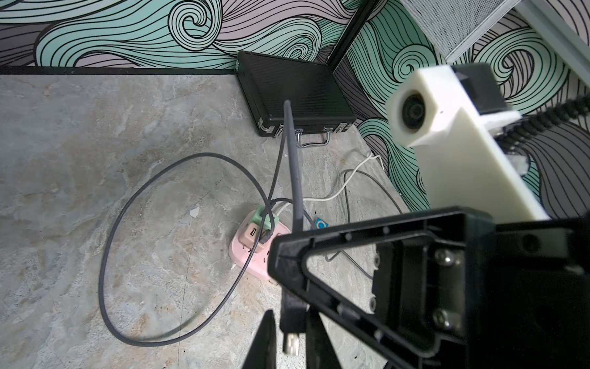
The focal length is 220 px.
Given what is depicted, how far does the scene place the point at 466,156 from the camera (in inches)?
4.37

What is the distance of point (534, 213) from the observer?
9.2cm

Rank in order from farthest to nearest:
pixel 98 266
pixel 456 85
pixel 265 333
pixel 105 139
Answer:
pixel 105 139, pixel 98 266, pixel 456 85, pixel 265 333

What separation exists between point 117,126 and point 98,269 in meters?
0.24

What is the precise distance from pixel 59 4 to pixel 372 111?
752mm

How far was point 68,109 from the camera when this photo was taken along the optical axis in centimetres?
37.3

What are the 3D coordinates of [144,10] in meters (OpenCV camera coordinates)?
(-0.287, -0.309, 0.420)

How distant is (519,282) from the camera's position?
0.08 meters

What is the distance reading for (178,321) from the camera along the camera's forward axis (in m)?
0.31

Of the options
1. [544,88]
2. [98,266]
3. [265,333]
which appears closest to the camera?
[265,333]

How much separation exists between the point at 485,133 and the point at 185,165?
434mm

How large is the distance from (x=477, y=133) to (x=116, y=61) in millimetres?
619

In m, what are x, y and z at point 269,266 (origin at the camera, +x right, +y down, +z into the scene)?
(-0.011, 0.032, 0.089)

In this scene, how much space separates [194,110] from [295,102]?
0.768 feet

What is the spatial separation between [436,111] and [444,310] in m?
0.09

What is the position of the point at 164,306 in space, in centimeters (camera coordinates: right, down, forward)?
(-18.9, 16.5, 31.0)

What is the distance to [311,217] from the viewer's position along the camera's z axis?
0.49 m

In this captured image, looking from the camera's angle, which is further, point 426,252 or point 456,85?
point 456,85

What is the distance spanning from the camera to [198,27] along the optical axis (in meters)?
0.49

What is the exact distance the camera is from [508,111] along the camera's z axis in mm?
113

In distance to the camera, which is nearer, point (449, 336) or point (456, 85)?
point (449, 336)

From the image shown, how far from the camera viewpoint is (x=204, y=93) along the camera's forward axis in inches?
20.31

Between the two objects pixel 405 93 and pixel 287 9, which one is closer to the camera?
pixel 405 93
